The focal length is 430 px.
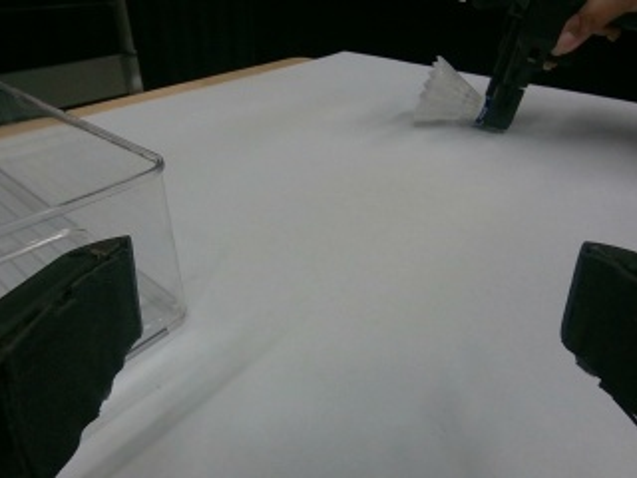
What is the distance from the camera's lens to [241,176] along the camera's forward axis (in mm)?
323

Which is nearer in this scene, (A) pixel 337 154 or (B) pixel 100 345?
(B) pixel 100 345

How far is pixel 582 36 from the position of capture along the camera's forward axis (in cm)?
35.3

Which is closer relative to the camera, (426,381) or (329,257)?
(426,381)

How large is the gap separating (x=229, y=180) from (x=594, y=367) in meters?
0.273

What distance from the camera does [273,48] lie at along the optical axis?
39.14 inches

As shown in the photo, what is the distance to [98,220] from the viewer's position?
0.146 metres

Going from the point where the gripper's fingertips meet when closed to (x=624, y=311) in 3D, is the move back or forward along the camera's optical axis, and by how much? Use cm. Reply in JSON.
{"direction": "back", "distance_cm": 3.9}

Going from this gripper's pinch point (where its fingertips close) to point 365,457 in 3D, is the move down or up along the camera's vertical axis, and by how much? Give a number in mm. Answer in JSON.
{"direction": "down", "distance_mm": 69}

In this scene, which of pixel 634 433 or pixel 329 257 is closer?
pixel 634 433

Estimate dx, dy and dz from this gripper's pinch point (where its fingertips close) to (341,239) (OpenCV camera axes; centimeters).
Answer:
(0.6, -0.7, 14.5)

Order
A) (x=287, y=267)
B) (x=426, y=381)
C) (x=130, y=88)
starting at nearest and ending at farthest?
(x=426, y=381), (x=287, y=267), (x=130, y=88)

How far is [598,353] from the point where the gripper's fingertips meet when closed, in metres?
0.057

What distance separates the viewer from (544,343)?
0.197m

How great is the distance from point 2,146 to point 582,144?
46.9 centimetres

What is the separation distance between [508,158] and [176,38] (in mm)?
1543

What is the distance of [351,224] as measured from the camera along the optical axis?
274mm

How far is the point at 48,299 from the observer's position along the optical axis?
0.207 feet

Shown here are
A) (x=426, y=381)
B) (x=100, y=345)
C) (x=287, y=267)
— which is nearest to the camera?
(x=100, y=345)

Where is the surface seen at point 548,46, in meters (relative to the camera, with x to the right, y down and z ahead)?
(0.183, -0.153, 0.346)

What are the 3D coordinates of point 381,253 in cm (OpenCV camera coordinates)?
(3.6, 0.9, 24.8)

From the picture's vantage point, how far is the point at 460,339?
197 millimetres

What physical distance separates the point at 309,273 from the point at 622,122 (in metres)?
0.414

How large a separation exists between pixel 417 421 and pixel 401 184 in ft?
0.632

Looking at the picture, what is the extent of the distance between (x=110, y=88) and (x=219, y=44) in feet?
1.497

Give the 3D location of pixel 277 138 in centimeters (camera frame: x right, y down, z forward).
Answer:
(-3.7, -9.0, 38.7)

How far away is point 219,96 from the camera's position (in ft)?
1.597
